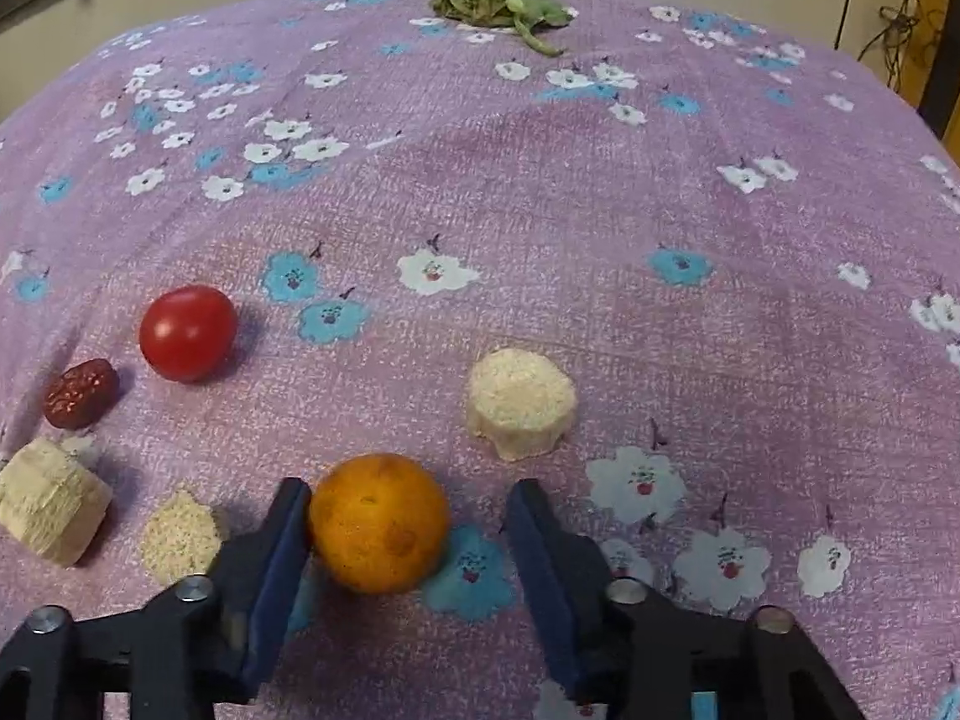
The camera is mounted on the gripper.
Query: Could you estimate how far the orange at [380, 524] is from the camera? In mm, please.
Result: Around 102 mm.
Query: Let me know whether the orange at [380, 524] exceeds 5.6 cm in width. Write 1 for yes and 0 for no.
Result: 0
